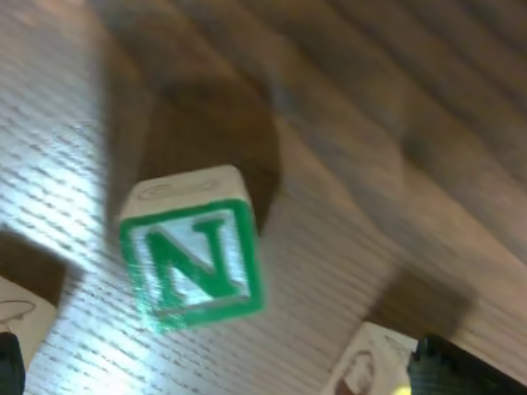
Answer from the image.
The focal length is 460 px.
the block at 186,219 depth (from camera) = 9.9 cm
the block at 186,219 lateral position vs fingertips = 0.5 cm left
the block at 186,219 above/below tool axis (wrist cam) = 2.5 cm up
